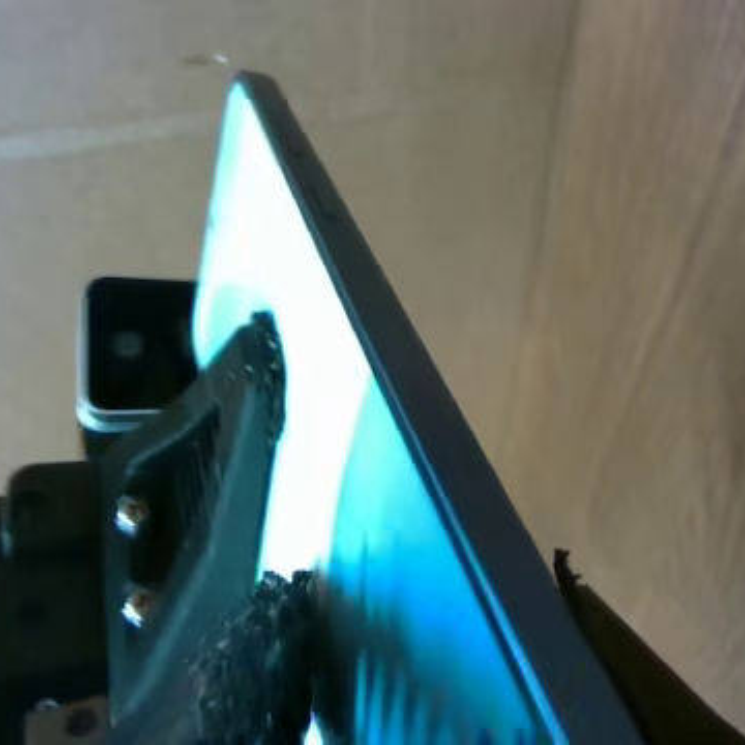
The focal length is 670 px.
lateral correction for the phone @ [371, 477]: left by 0.4 in
